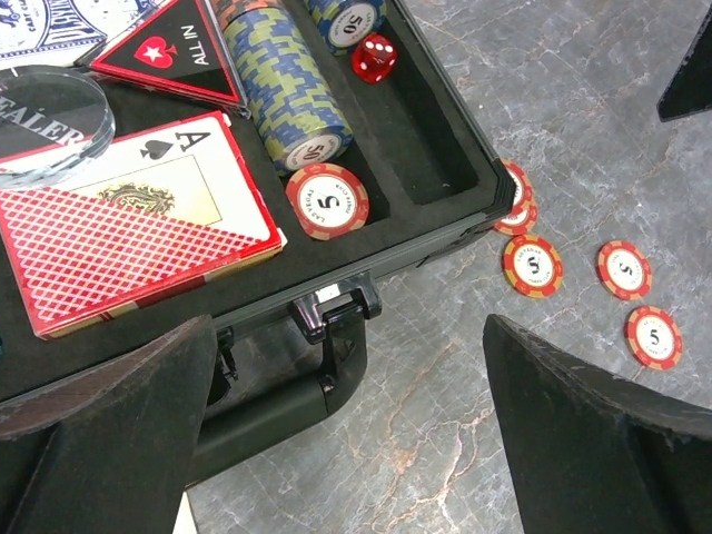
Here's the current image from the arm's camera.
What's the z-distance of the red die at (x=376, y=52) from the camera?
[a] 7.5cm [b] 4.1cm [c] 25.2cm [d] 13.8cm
c
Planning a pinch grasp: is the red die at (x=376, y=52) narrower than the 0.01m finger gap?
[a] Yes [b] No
b
